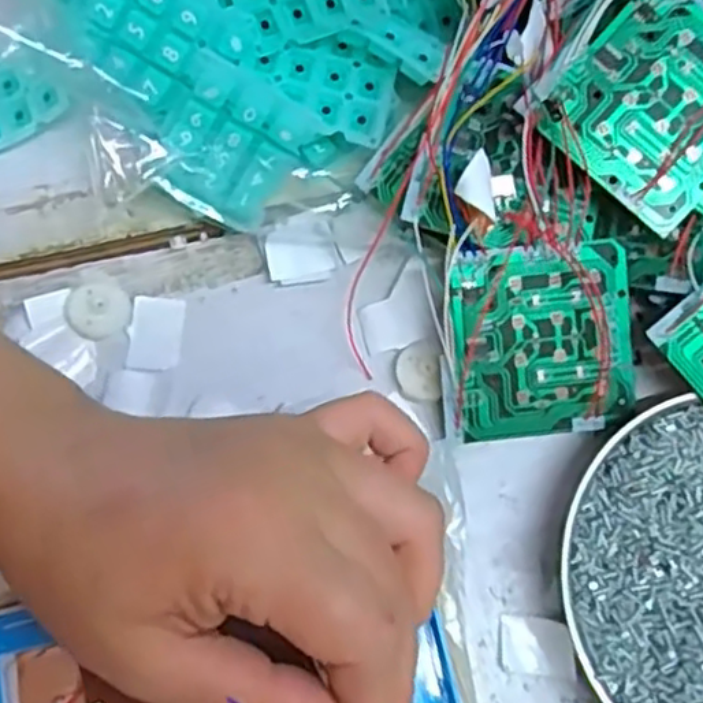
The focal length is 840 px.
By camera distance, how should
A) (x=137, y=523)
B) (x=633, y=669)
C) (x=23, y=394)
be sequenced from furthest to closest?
1. (x=633, y=669)
2. (x=23, y=394)
3. (x=137, y=523)

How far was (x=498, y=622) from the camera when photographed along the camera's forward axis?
1.028ft

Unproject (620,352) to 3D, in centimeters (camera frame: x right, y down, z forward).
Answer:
(10.3, 0.0, 31.9)

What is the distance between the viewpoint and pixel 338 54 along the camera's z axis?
323 mm

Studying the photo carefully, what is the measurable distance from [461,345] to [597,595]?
0.100 metres

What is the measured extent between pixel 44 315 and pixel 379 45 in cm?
16.6

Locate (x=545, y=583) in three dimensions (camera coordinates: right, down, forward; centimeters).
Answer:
(7.3, 8.7, 31.6)

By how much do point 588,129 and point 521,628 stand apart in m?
0.186

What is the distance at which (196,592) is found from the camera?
203 millimetres

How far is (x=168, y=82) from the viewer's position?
0.312 m

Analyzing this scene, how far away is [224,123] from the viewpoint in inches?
12.05

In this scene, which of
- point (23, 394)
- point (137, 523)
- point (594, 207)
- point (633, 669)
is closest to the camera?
point (137, 523)

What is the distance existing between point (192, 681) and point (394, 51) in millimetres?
225

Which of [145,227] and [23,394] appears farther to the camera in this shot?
[145,227]

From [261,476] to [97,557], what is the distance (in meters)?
0.045

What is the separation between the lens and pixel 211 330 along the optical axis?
0.335 meters

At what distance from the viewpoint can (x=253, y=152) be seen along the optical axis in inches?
12.38

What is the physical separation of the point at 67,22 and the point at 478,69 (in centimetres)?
15.5

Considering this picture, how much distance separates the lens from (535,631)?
12.29 inches

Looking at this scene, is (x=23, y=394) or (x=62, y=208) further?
(x=62, y=208)

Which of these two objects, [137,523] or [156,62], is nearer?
[137,523]

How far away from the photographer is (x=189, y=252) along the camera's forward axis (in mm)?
343

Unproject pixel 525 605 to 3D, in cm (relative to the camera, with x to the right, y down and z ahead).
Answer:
(6.5, 9.4, 31.4)
